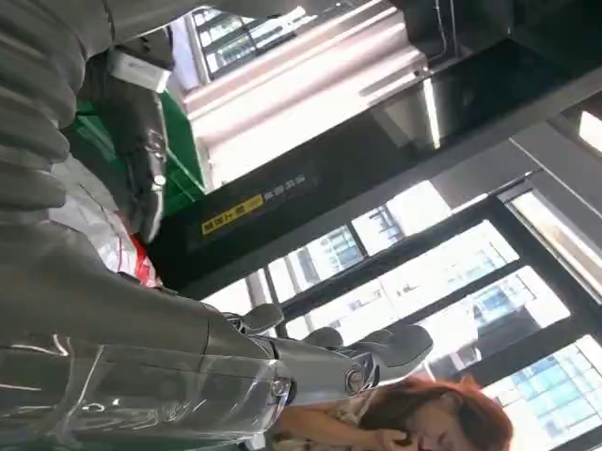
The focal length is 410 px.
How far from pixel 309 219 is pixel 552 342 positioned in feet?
8.829

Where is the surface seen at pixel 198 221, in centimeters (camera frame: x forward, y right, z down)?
(56.9, -13.8, -0.6)

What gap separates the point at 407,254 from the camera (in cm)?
334.4

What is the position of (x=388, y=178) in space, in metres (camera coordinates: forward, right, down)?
(0.489, 0.106, -0.058)

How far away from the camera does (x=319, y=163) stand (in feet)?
1.803

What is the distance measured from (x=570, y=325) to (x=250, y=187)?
276.2cm

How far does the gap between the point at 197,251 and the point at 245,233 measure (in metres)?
0.069

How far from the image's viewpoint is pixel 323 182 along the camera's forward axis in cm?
52.5

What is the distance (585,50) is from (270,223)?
43.7cm

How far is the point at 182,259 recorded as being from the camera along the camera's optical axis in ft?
1.759

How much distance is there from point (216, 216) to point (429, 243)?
9.862 feet

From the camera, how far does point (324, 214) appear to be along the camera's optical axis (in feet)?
1.627

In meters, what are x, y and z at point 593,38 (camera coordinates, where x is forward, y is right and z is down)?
(0.462, 0.354, -0.228)

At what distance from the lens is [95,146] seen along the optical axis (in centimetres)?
67.2

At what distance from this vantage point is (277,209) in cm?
52.8

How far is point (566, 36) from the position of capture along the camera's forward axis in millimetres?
483

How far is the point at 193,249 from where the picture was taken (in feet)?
1.772

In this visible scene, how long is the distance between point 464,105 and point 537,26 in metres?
0.156
